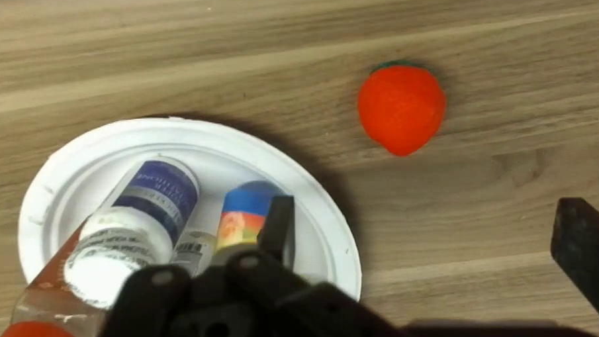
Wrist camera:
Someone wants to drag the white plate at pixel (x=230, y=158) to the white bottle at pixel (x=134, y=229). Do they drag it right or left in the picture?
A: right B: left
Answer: B
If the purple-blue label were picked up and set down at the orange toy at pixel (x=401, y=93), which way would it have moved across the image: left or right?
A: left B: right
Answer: B
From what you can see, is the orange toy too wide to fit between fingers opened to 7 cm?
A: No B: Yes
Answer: A
